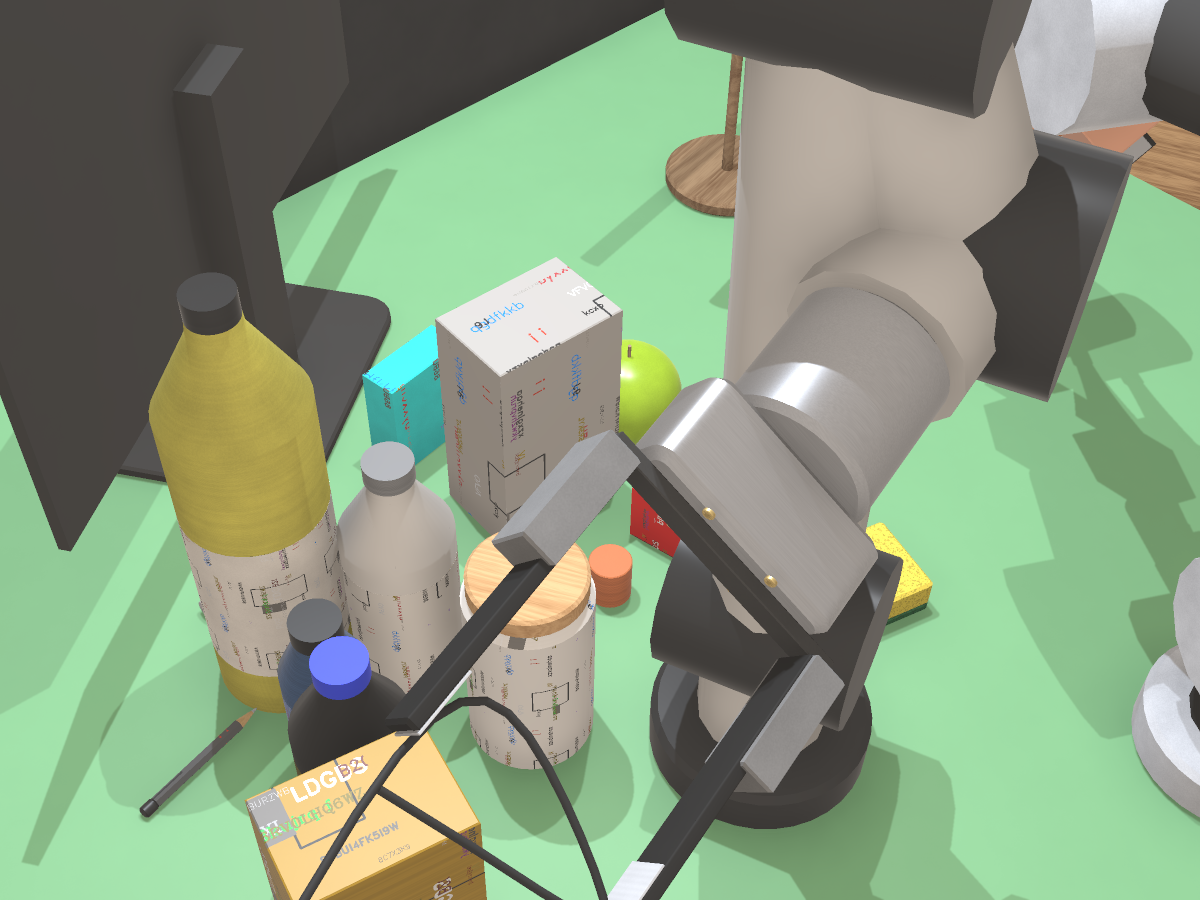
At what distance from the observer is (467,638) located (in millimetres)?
489

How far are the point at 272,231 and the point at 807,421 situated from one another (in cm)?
63.2

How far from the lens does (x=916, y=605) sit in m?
1.015

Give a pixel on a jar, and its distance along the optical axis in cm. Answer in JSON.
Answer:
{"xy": [534, 660], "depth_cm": 84.8}

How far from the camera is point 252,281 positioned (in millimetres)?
1054

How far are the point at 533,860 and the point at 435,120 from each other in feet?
2.465

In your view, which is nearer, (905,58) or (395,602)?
(905,58)

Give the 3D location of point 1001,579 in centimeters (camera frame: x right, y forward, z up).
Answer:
(27.5, 104.4, -8.9)

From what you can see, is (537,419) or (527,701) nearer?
(527,701)

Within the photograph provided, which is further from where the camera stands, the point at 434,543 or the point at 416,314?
the point at 416,314

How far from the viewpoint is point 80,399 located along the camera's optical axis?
89.3 cm

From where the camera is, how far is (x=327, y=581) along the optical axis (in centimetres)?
90.3

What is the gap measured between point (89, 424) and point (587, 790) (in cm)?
37.1

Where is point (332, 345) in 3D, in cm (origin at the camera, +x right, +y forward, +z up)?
(-20.7, 118.0, 8.1)

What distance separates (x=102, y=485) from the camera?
37.00 inches

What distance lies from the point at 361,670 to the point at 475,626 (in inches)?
11.30

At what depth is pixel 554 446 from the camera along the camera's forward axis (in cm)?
101.5

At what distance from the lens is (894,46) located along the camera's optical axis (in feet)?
1.649
